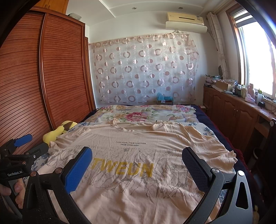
Along the viewing direction, how far away is the peach T-shirt at pixel (138,141)? (in inches)
=> 14.3 inches.
is the yellow plush toy at pixel (58,131) more distant from the lens than point (66,75)
(yes/no)
=> No.
Of point (178,147) and point (126,35), which one is farther from the camera?
=> Point (126,35).
